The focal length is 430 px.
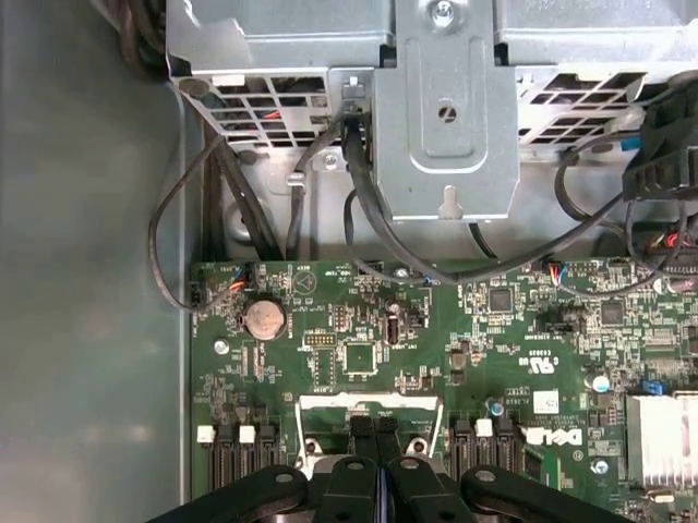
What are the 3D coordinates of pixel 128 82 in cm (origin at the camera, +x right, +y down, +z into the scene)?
(-8.7, -7.4, 17.1)

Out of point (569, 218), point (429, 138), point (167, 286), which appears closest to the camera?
point (429, 138)

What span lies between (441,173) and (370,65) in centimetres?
4.6

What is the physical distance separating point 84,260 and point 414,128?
11.9 cm

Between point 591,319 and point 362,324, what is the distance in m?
0.119

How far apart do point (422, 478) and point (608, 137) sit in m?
0.194

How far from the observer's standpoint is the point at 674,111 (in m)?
0.165

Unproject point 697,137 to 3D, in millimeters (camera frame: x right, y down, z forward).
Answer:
(125, -46, 152)

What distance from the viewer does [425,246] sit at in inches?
9.41

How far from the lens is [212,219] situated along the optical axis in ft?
0.795

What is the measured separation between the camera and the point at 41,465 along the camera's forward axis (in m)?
0.120

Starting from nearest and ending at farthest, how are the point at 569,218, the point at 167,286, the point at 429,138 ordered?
the point at 429,138 → the point at 167,286 → the point at 569,218

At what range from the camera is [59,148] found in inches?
5.06

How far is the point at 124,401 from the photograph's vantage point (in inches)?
6.52

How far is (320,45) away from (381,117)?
0.033 m

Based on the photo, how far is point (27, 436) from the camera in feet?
0.373

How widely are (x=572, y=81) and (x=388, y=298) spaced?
12.5 cm

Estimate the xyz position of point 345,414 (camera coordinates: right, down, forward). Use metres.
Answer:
(-0.001, 0.077, 0.223)

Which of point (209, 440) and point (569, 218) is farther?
point (569, 218)

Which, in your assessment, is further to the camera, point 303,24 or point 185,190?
point 185,190

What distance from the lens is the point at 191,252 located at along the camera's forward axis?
0.228m

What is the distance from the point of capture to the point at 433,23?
14.8 centimetres

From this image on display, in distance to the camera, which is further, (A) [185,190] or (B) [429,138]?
(A) [185,190]
